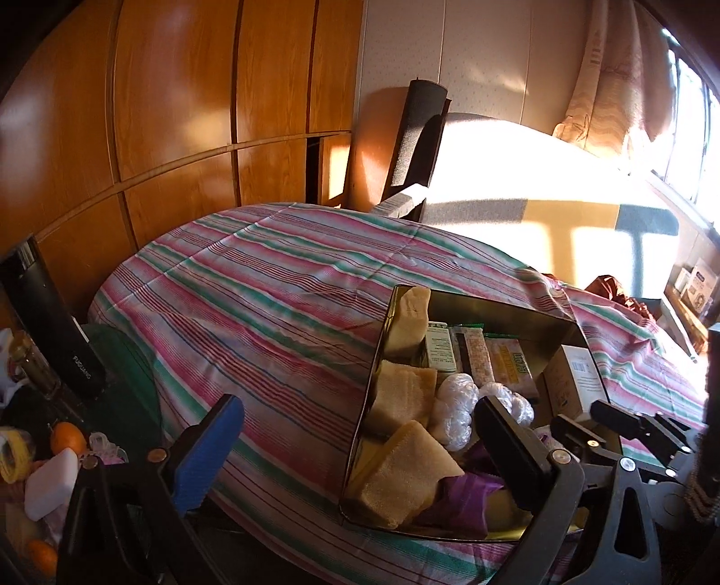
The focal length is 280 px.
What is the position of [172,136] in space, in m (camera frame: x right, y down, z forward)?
(-0.467, -0.450, 0.468)

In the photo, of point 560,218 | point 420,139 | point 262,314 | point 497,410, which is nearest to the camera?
point 497,410

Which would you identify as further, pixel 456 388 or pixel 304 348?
pixel 304 348

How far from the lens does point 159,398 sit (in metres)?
0.24

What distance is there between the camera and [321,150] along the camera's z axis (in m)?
0.99

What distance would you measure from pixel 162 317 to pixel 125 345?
7.3 centimetres

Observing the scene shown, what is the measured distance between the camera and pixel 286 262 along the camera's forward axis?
0.46 m

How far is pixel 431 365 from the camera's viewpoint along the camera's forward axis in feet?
0.88

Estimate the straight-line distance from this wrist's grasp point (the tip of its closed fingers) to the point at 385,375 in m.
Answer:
0.12

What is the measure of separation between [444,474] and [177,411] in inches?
10.03

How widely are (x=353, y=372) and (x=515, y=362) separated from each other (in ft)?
0.63

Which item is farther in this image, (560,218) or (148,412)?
(560,218)

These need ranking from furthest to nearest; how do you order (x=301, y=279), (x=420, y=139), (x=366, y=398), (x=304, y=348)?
1. (x=420, y=139)
2. (x=301, y=279)
3. (x=304, y=348)
4. (x=366, y=398)

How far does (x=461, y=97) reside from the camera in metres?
0.87

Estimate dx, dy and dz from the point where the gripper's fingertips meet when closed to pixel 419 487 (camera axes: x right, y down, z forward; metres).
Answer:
(0.041, 0.079, 0.024)

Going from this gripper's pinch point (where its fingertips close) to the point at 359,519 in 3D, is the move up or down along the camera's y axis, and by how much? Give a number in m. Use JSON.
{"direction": "down", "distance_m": 0.096}

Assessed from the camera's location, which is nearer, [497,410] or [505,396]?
[497,410]

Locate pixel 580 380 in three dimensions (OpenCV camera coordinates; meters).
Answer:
(0.245, 0.072, 0.225)

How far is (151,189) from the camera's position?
1.618ft

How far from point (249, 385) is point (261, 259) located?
0.872 feet

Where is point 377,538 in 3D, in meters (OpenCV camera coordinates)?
(0.016, 0.176, 0.165)

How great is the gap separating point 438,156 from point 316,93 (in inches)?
22.00

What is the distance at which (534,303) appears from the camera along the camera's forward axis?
16.43 inches

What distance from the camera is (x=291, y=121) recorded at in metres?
0.82

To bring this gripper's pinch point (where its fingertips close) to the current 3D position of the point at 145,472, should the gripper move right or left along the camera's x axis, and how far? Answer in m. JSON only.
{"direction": "left", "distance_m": 0.063}

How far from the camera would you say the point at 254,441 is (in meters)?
0.22

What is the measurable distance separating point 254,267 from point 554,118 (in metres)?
1.29
